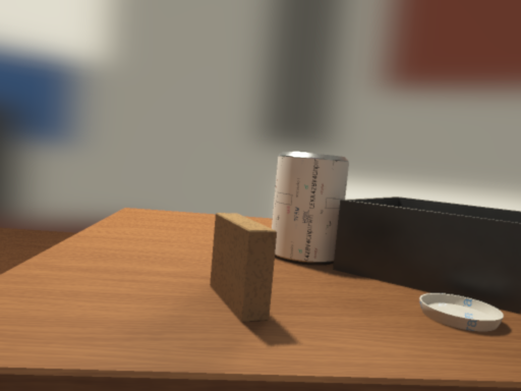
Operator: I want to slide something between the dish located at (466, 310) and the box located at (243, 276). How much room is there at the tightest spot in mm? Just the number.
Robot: 114
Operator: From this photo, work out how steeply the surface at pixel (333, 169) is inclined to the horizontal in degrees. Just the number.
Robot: 90
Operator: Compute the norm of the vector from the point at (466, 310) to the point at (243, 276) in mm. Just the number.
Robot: 175
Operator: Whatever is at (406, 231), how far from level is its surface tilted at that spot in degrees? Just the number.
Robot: 90
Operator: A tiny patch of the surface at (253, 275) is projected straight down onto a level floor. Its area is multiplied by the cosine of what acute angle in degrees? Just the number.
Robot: 90
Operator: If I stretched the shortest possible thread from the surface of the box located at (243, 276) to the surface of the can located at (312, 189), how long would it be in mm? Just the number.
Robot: 101
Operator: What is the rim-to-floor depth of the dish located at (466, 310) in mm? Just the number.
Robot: 6
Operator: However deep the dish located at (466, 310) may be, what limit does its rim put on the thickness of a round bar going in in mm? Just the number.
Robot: 51
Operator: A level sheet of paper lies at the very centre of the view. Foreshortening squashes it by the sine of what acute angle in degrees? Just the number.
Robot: 4
